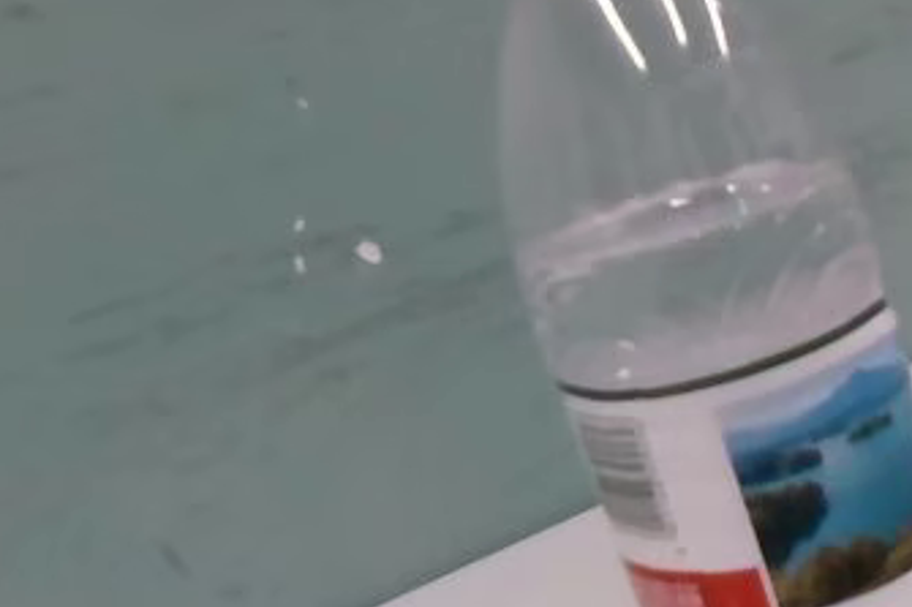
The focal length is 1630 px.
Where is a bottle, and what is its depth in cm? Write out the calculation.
Position in the image: (722, 347)
Endpoints: (550, 367), (881, 280)
Apparent span = sqrt((881 - 550)**2 + (367 - 280)**2) = 342 px
Physical span ~ 6.1 cm
Distance = focal length * physical span / apparent span = 1630 * 6.1 / 342 = 29.1 cm
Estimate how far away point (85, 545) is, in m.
0.570
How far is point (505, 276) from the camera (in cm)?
60.8
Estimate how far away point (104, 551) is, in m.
0.572
